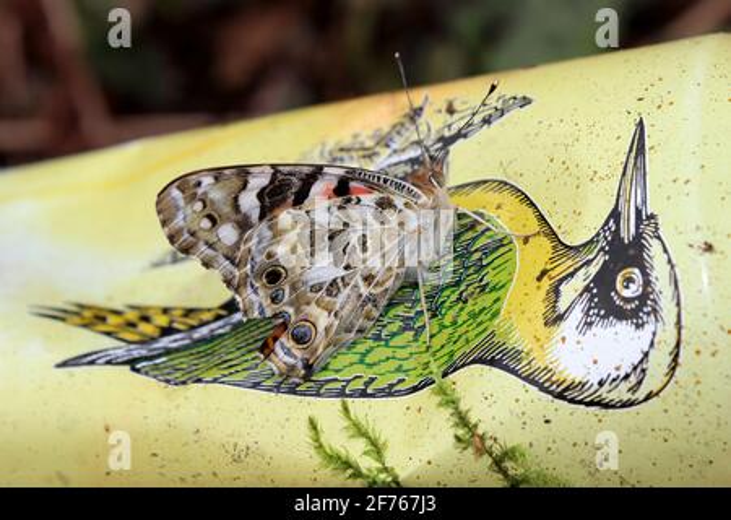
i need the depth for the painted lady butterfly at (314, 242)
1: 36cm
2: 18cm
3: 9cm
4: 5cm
2
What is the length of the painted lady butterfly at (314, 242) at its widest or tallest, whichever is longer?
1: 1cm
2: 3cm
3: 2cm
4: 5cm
2
